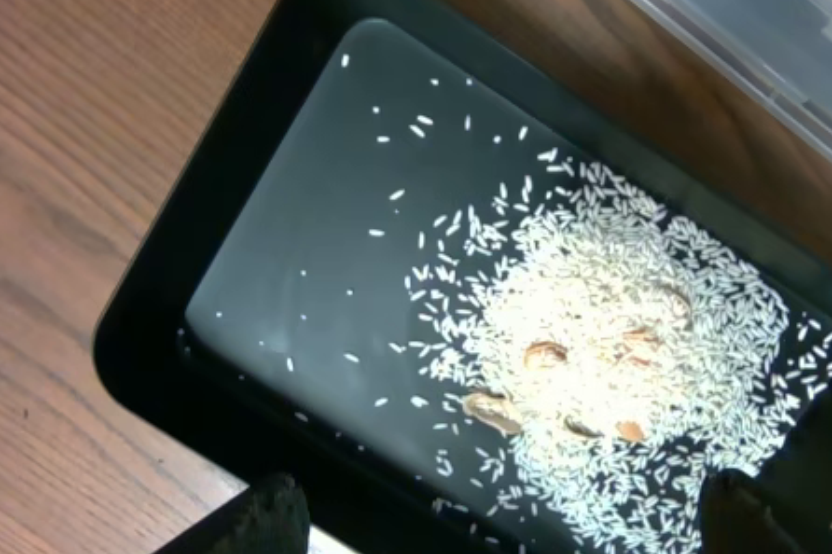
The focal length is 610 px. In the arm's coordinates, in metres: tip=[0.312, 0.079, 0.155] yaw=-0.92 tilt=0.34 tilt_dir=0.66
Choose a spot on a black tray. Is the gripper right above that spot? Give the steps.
Black tray: pixel (213, 392)
Spot straight below the gripper: (496, 325)
Error right in the image ≈ -0.123 m
Error up in the image ≈ -0.031 m
Image right, in the arm's axes = (cos(yaw), sin(yaw)) = (cos(-0.92), sin(-0.92)) = (0.606, -0.796)
Image up, in the arm's axes = (-sin(yaw), cos(yaw)) = (0.796, 0.606)
Move = error right × image right + error up × image up = -0.123 × (0.606, -0.796) + (-0.031) × (0.796, 0.606) = (-0.099, 0.079) m
Goal = tip + move = (0.312, 0.079) + (-0.099, 0.079) = (0.213, 0.158) m
Distance to move = √((-0.099)² + 0.079²) = 0.127 m
Lined up (within 0.02 m)? 0.127 ≥ 0.02, so no
